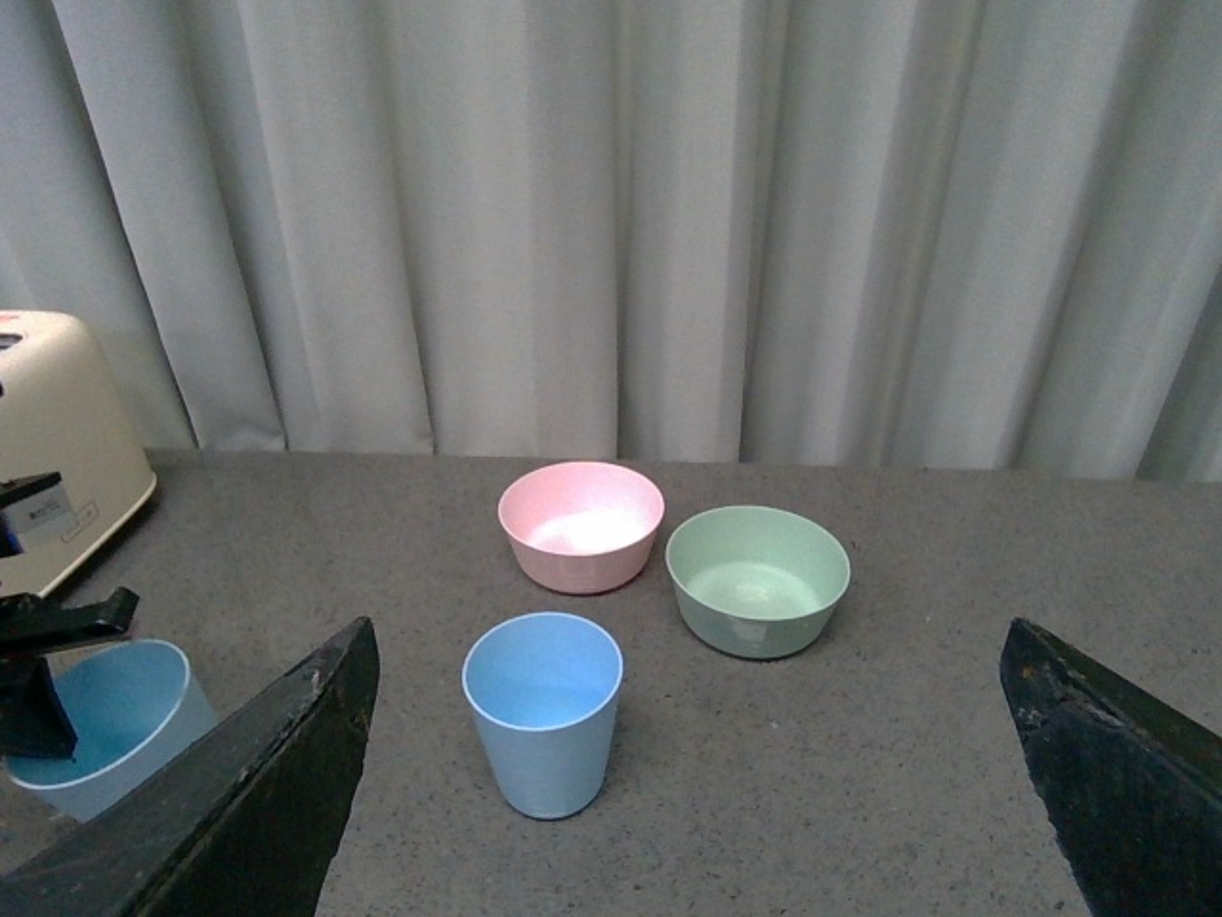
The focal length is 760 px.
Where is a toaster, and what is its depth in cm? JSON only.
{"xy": [79, 476], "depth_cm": 54.8}
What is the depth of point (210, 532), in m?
0.61
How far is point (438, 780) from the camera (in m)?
0.41
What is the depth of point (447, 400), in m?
0.70
